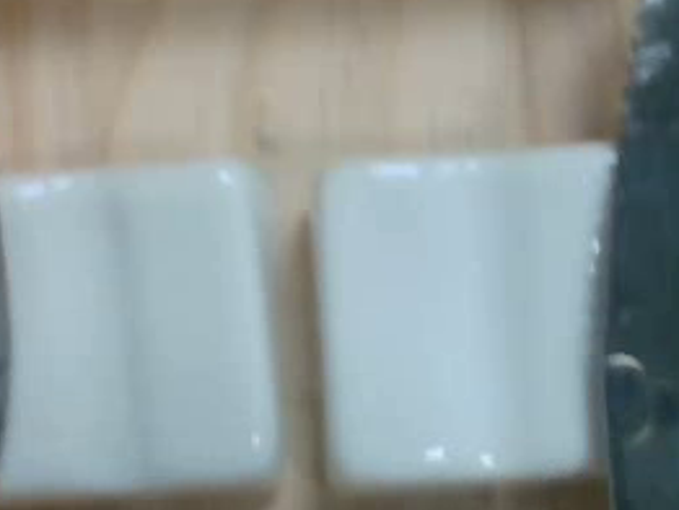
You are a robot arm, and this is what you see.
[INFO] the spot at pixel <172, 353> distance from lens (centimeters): 21.2
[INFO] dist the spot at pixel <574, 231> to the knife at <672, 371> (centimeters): 2.3
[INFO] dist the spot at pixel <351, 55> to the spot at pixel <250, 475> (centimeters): 6.7
